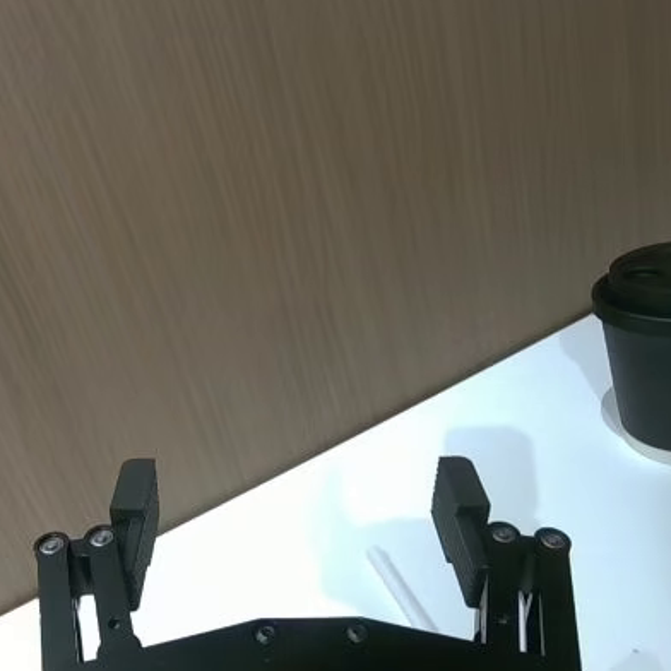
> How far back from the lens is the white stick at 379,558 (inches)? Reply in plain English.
That's 14.4 inches.
